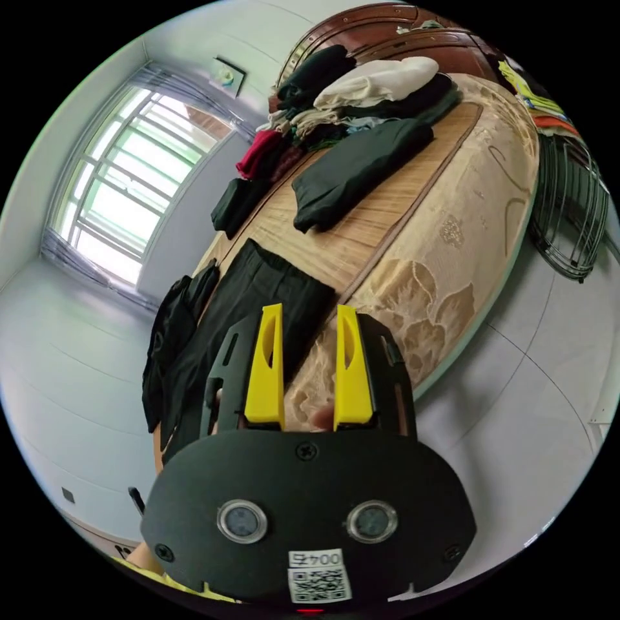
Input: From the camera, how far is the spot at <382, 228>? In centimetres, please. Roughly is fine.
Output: 19
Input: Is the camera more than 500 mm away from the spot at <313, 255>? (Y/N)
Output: N
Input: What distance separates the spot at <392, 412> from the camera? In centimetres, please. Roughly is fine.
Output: 6
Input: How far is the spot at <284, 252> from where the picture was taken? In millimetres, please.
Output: 329
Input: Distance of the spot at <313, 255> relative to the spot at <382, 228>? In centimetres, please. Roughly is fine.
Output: 11
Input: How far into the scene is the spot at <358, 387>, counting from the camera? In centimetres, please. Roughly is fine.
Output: 7
